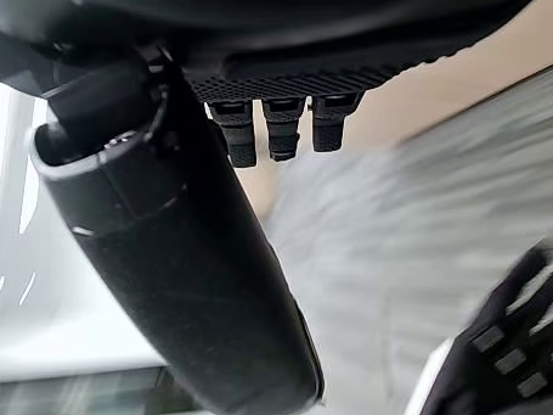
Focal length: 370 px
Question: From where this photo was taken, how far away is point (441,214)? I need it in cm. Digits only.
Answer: 101.9

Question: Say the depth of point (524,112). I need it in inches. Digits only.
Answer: 32.0

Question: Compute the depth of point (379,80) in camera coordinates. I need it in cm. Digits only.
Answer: 8.3

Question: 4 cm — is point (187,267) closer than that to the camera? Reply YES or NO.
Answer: NO

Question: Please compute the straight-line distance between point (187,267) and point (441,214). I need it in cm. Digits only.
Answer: 105.8

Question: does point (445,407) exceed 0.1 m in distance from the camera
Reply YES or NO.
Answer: YES

